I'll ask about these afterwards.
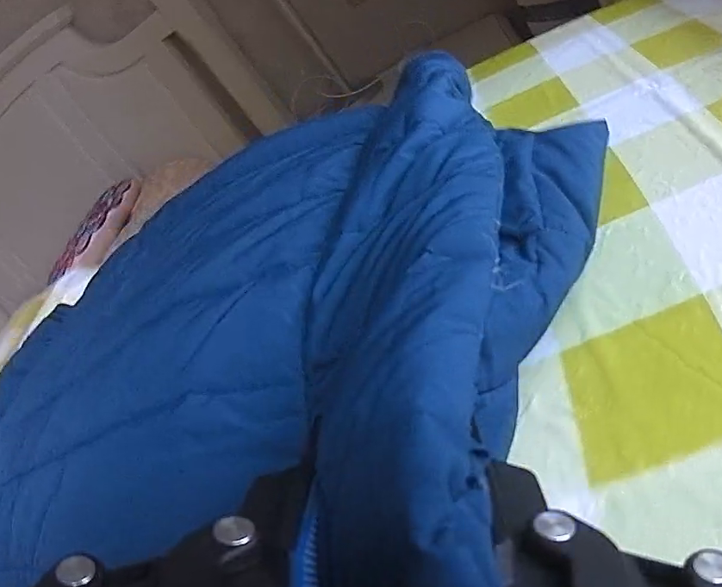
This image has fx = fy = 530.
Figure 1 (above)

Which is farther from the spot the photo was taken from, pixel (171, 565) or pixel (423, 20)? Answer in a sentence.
Of pixel (171, 565) and pixel (423, 20), the one farther from the camera is pixel (423, 20).
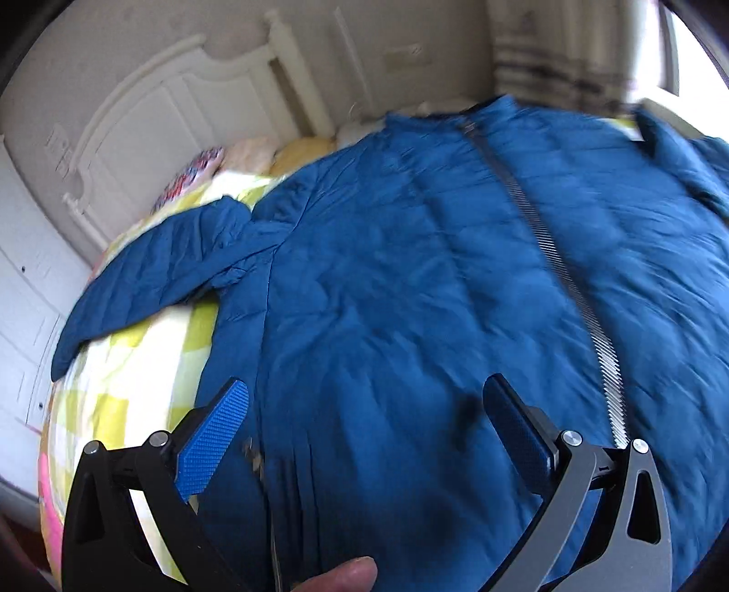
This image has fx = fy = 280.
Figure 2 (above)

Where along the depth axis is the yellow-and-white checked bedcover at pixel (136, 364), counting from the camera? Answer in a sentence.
The yellow-and-white checked bedcover at pixel (136, 364) sits 191 mm from the camera.
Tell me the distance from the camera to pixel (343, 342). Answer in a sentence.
The z-distance from the camera to pixel (343, 342) is 167 mm.
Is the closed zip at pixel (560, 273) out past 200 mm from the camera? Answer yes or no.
no
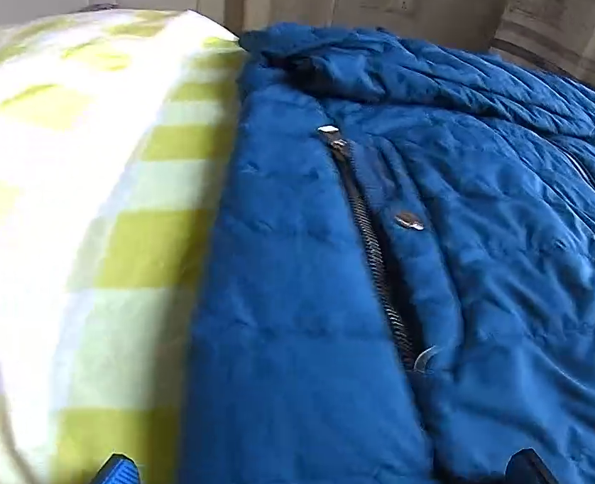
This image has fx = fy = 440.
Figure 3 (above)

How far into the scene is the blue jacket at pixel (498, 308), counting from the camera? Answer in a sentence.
The range from the camera to the blue jacket at pixel (498, 308) is 148 mm.
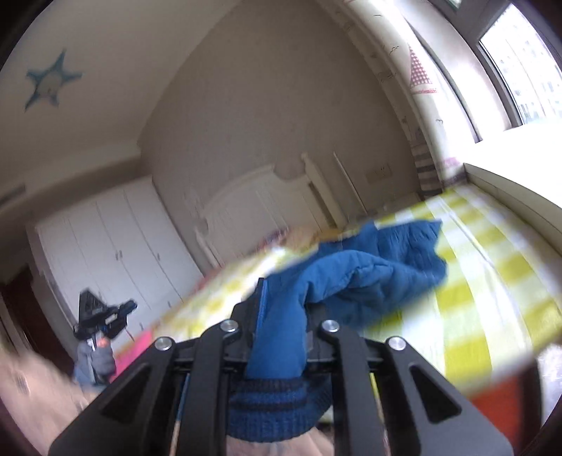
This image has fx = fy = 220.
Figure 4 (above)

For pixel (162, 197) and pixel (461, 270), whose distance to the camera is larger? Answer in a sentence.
For pixel (162, 197) versus pixel (461, 270), the deeper object is pixel (162, 197).
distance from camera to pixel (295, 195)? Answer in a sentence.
The image puts pixel (295, 195) at a depth of 1574 mm.
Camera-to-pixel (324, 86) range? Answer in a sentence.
The distance between the lens and pixel (324, 86) is 1189 mm.
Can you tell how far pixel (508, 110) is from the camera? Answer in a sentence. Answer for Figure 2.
The z-distance from the camera to pixel (508, 110) is 255 mm.
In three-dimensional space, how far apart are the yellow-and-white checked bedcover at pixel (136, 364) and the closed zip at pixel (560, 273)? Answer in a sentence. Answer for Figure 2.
Measured point to point, the yellow-and-white checked bedcover at pixel (136, 364) and the closed zip at pixel (560, 273) are 346 mm apart.
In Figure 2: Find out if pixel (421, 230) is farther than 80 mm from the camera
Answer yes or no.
yes
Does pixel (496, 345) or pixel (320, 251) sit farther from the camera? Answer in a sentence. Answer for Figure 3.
Of pixel (496, 345) and pixel (320, 251), the one with the larger depth is pixel (320, 251).
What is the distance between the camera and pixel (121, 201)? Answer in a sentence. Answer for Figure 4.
The image puts pixel (121, 201) at a depth of 2107 mm.
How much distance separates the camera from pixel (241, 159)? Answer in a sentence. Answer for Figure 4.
Relative to the camera, pixel (241, 159) sits at a depth of 1700 mm.
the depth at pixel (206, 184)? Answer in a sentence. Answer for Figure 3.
The camera's distance to pixel (206, 184) comes out to 228 mm.
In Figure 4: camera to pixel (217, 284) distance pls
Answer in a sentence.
From the look of it, pixel (217, 284) is 886 mm from the camera.
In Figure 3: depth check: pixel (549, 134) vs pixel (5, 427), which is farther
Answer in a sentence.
Between pixel (5, 427) and pixel (549, 134), the one that lies farther from the camera is pixel (549, 134).
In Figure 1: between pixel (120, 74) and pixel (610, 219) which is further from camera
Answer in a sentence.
Of the pair pixel (120, 74) and pixel (610, 219), the one farther out is pixel (120, 74).
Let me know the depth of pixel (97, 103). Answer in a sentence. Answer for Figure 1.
Pixel (97, 103) is at a depth of 1198 mm.
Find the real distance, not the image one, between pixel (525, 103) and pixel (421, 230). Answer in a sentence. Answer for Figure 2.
The vector from pixel (525, 103) to pixel (421, 230) has a length of 752 mm.
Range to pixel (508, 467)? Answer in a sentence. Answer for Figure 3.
Pixel (508, 467) sits 91 mm from the camera.
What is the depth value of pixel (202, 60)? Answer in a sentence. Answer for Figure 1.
The depth of pixel (202, 60) is 1116 mm.
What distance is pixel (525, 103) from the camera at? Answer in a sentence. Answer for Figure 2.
Pixel (525, 103) appears at a camera distance of 561 mm.
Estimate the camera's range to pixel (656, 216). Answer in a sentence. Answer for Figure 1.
Measured from the camera, pixel (656, 216) is 197 mm away.
